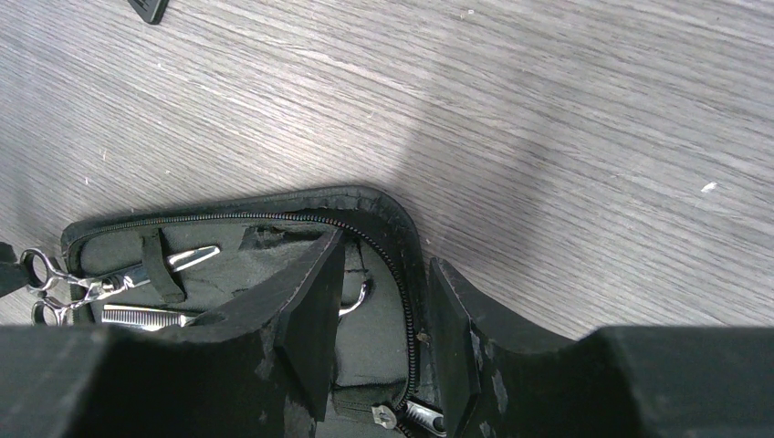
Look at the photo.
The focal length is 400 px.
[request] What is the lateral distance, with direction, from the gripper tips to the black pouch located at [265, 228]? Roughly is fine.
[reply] 5 cm to the left
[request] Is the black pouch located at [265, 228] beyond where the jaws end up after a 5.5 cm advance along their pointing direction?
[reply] no
